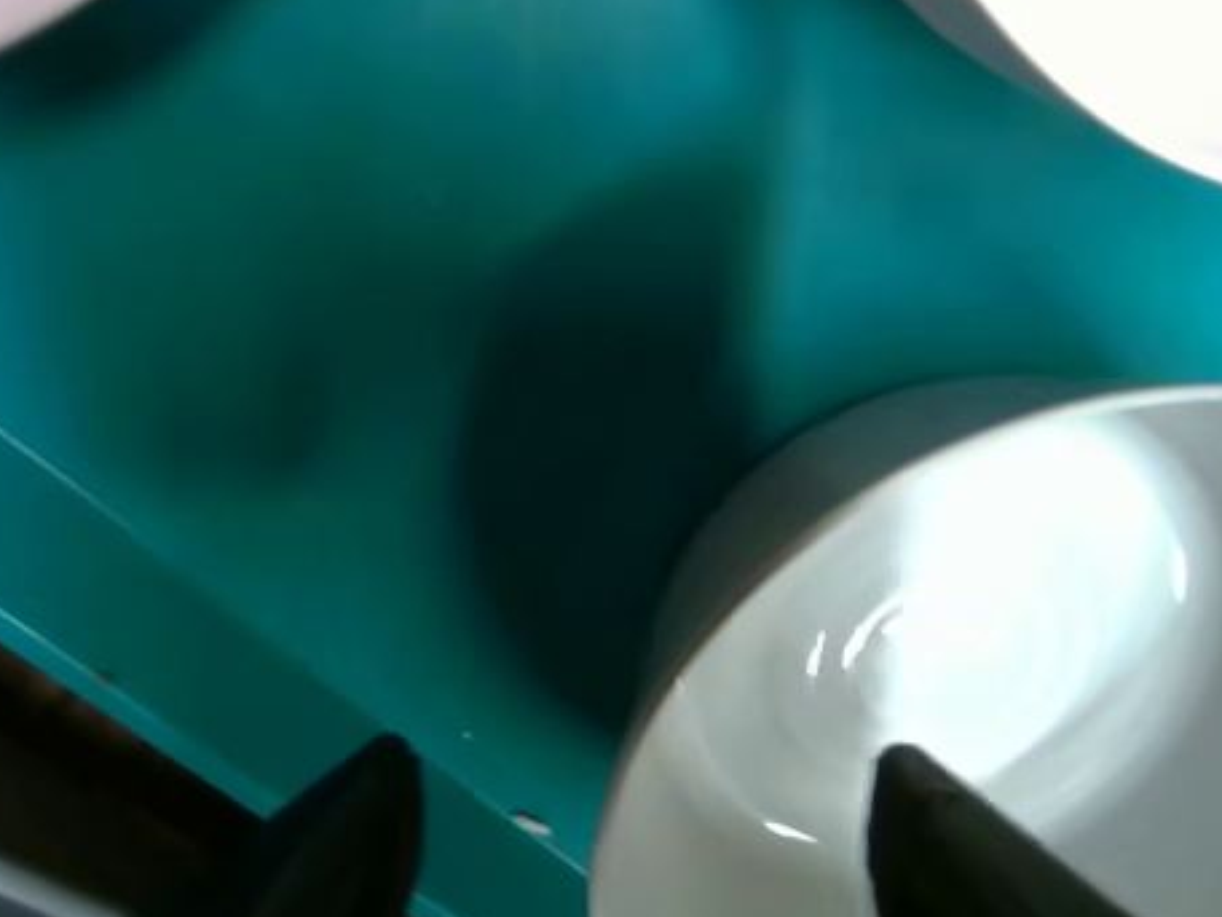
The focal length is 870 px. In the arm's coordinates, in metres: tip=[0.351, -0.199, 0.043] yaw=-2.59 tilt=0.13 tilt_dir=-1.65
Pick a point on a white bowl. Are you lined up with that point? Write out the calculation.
White bowl: pixel (1148, 599)
Where the gripper would land: (620, 587)
Error right in the picture ≈ 0.087 m
Error up in the picture ≈ -0.004 m
Picture right, in the arm's axes = (cos(yaw), sin(yaw)) = (cos(-2.59), sin(-2.59)) = (-0.852, -0.524)
Picture up, in the arm's axes = (-sin(yaw), cos(yaw)) = (0.524, -0.852)
Move = error right × picture right + error up × picture up = 0.087 × (-0.852, -0.524) + (-0.004) × (0.524, -0.852) = (-0.076, -0.042) m
Goal = tip + move = (0.351, -0.199) + (-0.076, -0.042) = (0.275, -0.241) m
Length of the move = √((-0.076)² + (-0.042)²) = 0.087 m
Lined up (within 0.02 m)? 0.087 ≥ 0.02, so no
